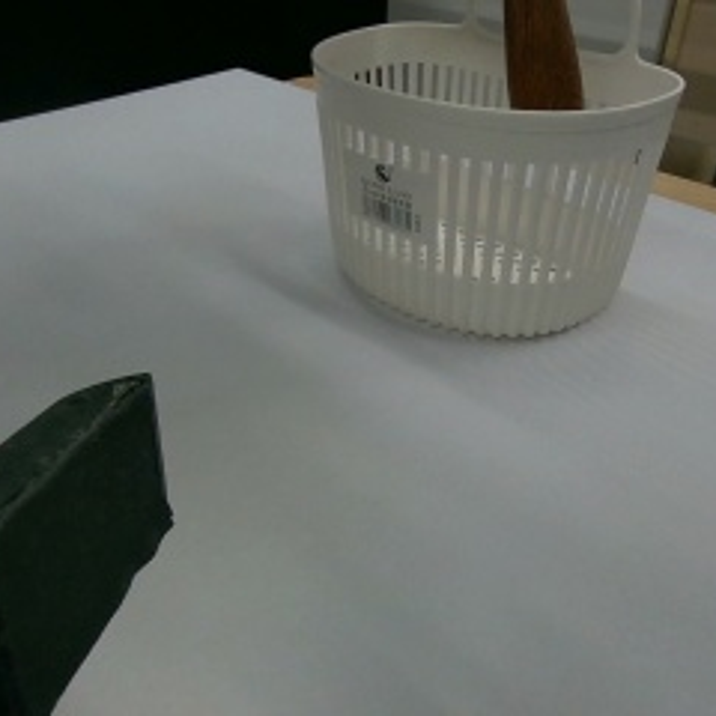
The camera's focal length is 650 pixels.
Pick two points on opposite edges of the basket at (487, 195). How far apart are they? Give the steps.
Physical size ≈ 13.8 cm
Edge pixels: (325, 173), (653, 167)
Apparent size = √((653 − 325)² + (173 − 167)²) = 328 px
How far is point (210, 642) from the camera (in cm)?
17.5
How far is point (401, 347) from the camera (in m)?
0.283
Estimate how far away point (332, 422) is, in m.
0.245
